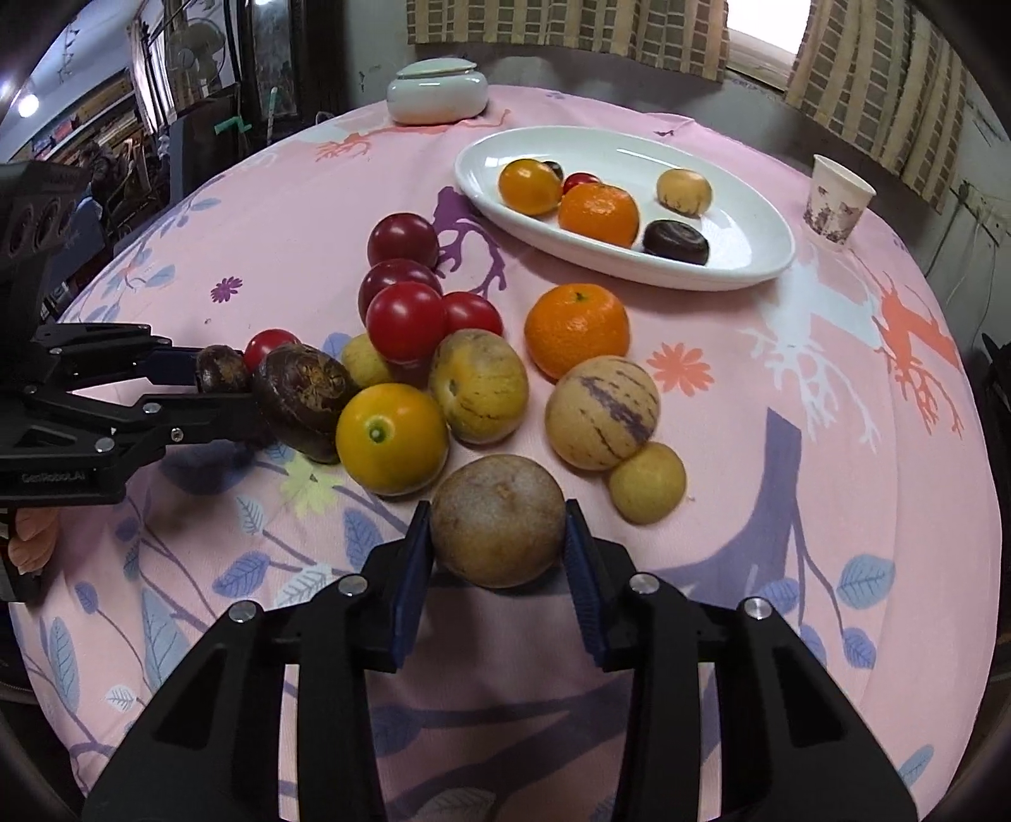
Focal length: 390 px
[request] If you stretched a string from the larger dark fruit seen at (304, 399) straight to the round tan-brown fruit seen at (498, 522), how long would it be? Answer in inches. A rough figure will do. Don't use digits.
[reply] three inches
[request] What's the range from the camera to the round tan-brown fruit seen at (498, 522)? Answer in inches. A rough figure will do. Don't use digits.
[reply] four inches
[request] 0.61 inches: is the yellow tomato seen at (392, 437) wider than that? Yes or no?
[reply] yes
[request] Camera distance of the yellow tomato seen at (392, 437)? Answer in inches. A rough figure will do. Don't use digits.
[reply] five inches
